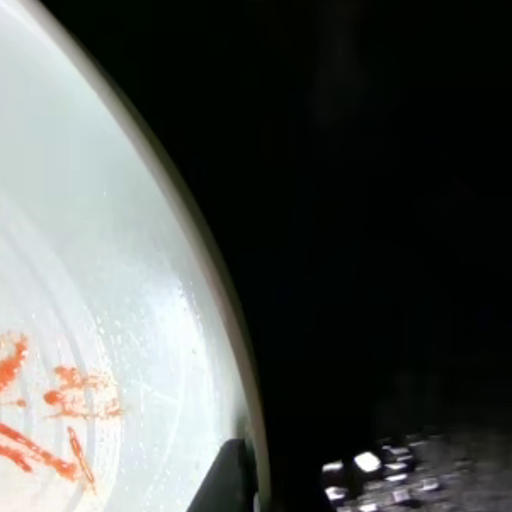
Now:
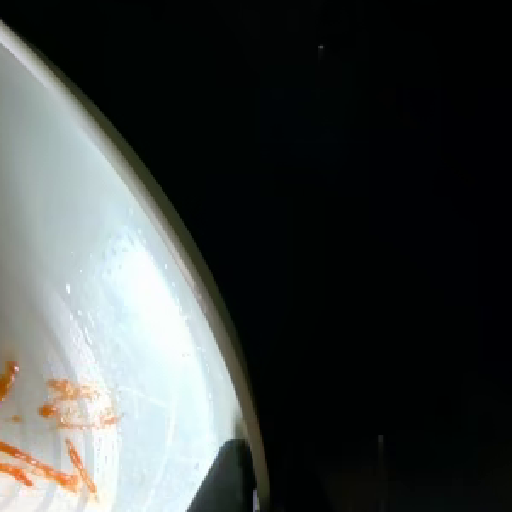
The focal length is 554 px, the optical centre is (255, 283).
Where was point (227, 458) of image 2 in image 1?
on the gripper
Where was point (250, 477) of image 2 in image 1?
on the gripper
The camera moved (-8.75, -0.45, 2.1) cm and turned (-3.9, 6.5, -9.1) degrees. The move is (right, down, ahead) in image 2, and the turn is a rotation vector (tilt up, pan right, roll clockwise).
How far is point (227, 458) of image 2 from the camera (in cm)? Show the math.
In image 1: it moves with the camera, so can't triangulate
Depth by eye ~ 8.5 cm
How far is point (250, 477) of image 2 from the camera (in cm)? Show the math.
In image 1: it moves with the camera, so can't triangulate
Depth by eye ~ 7.9 cm
